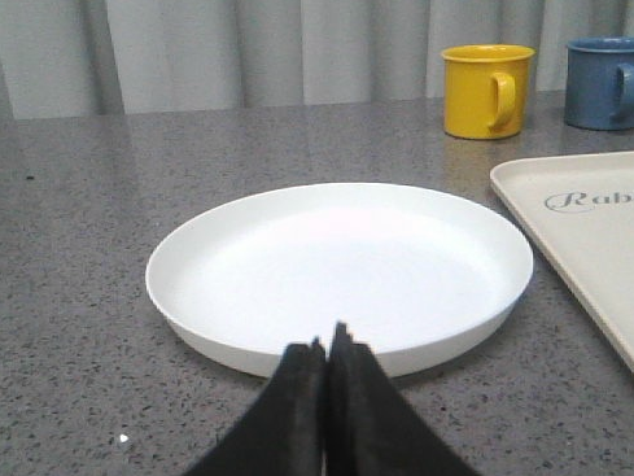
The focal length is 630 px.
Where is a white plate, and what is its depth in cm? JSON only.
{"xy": [341, 274], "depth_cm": 33.7}
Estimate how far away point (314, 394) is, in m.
0.100
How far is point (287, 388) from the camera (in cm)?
10.0
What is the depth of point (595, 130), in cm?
56.6
